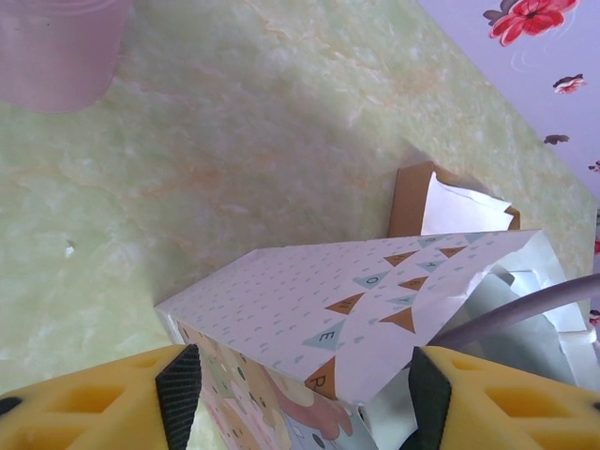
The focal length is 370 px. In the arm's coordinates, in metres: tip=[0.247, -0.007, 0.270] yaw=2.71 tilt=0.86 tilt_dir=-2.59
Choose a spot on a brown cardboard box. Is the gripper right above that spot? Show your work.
Brown cardboard box: pixel (413, 178)
Where the gripper would land: (138, 300)
Gap right in the picture ≈ 0.308 m
Gap up in the picture ≈ 0.153 m
Picture right, in the arm's axes = (cos(yaw), sin(yaw)) = (cos(2.71), sin(2.71)) = (-0.908, 0.418)
Picture up, in the arm's axes = (-sin(yaw), cos(yaw)) = (-0.418, -0.908)
Move = gap right · picture right + gap up · picture up = 0.308 · (-0.908, 0.418) + 0.153 · (-0.418, -0.908) = (-0.344, -0.010) m
Target = tip + move = (0.247, -0.007) + (-0.344, -0.010) = (-0.097, -0.017) m
Length of the move = √((-0.344)² + (-0.010)²) = 0.344 m
Lined up (within 0.02 m)? 0.344 ≥ 0.02, so no
